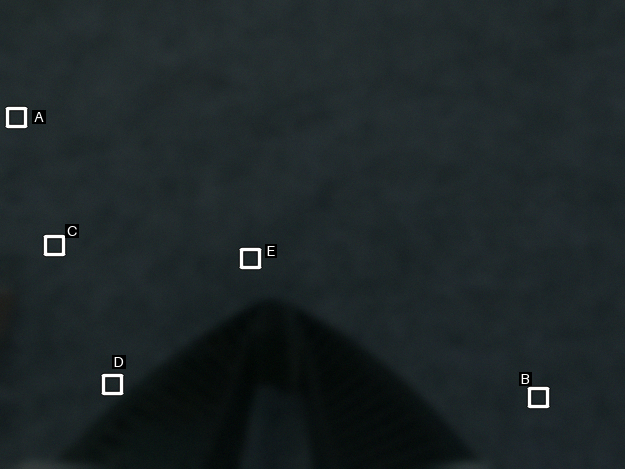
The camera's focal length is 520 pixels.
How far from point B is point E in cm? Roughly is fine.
roughly 8cm
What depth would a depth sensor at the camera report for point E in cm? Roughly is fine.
I'd say 13cm.
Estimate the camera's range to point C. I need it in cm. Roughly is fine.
Approximately 13cm.
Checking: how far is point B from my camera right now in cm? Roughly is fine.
Looks like 13cm.
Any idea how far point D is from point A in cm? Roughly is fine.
I'd say 7cm.
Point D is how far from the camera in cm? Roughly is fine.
13cm or so.
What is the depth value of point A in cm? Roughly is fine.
Close to 14cm.
